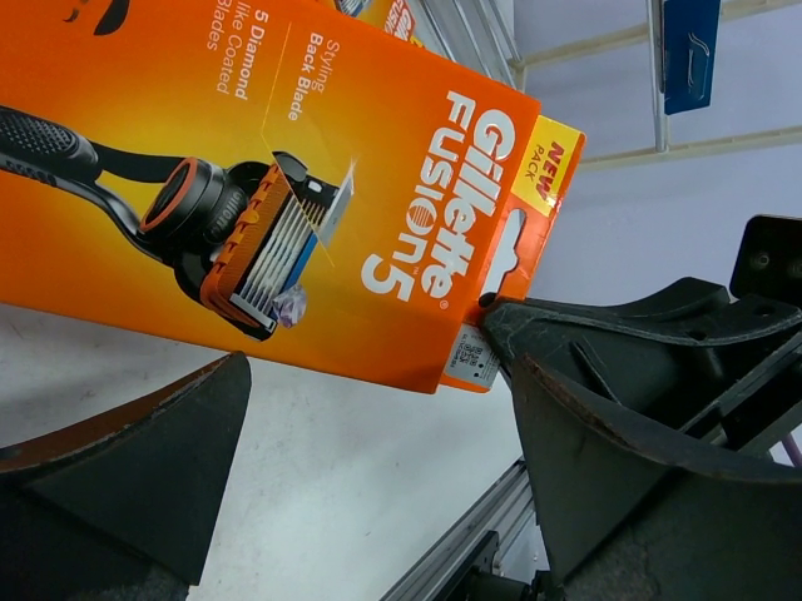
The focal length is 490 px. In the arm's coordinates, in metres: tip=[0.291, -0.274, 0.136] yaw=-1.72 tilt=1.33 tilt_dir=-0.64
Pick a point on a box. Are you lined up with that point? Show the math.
Box: at (305, 182)
Going straight down, the gripper lands at: (357, 362)
Error right in the image ≈ -0.027 m
Error up in the image ≈ 0.050 m
Image right, in the arm's axes = (cos(yaw), sin(yaw)) = (cos(-1.72), sin(-1.72)) = (-0.149, -0.989)
Image up, in the arm's axes = (-sin(yaw), cos(yaw)) = (0.989, -0.149)
Move = error right × image right + error up × image up = -0.027 × (-0.149, -0.989) + 0.050 × (0.989, -0.149) = (0.053, 0.019) m
Target = tip + move = (0.291, -0.274) + (0.053, 0.019) = (0.344, -0.255) m
Length of the move = √(0.053² + 0.019²) = 0.056 m
Lined up (within 0.02 m)? 0.056 ≥ 0.02, so no
